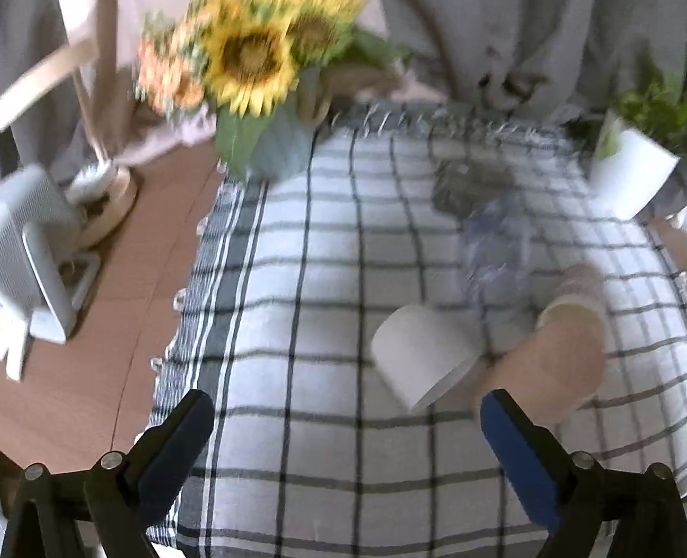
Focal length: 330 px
Input: What's the depth of the spot at (197,366) in this frame (inches)? Return JSON.
Output: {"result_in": 10.9}
Input: What's the depth of the spot at (471,472) in this frame (inches)? Return JSON.
Output: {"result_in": 8.3}
Input: What's the depth of the spot at (345,207) in this frame (inches)? Return JSON.
Output: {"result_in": 15.5}
